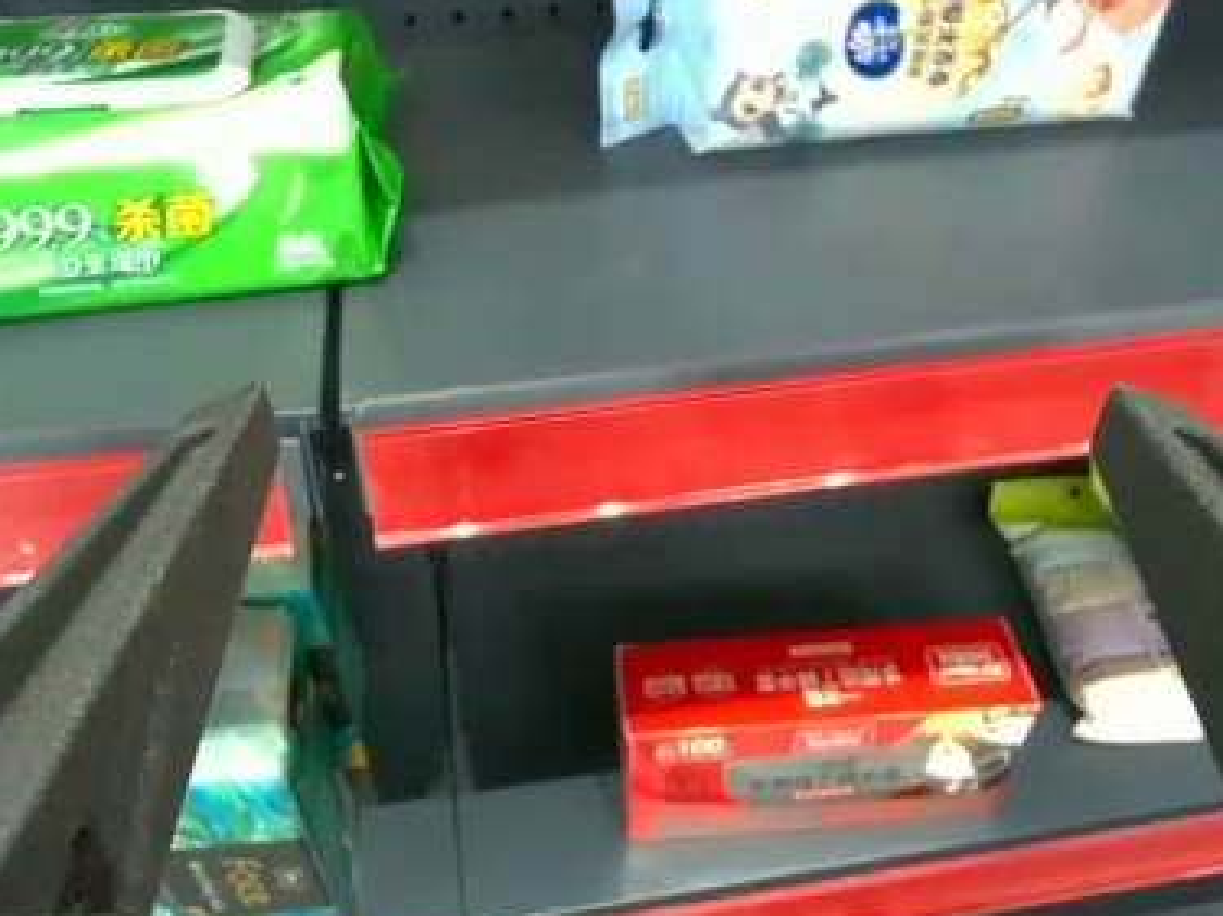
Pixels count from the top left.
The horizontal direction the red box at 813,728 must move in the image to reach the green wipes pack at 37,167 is left.
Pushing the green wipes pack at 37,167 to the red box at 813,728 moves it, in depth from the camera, farther
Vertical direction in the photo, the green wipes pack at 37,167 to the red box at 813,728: down.
